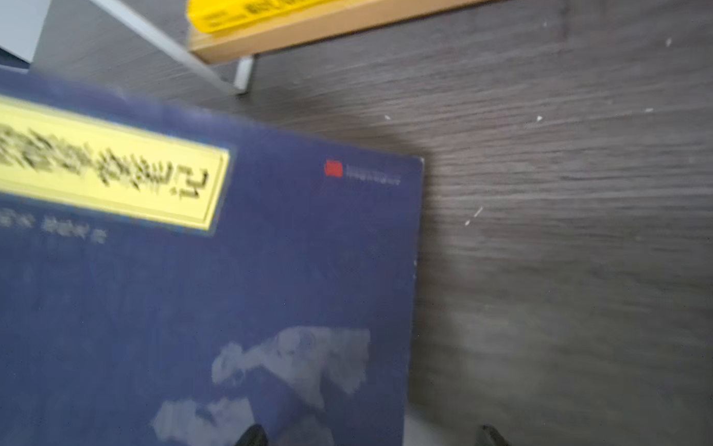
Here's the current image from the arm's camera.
Depth estimate for point [390, 179], please. Measure in centimetres. Roughly is fine. Return JSON.
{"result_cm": 14}
How far away does point [255, 445] sit from the point where this was shot in centimetres? Roughly is fine. Return JSON.
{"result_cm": 8}
Need the farther of point [105, 357] and point [417, 155] from the camera. Return JSON.
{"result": "point [417, 155]"}
Point [318, 67] vs point [655, 297]: is the first one farther from the camera? Return JSON.
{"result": true}
Give the depth of point [641, 345] relative to the camera. Measure in centimetres. Roughly is fine. Return JSON.
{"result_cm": 10}
Please determine how far apart point [105, 357] and point [390, 179] are. Measure in centimetres. Roughly is fine. Return JSON.
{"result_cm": 11}
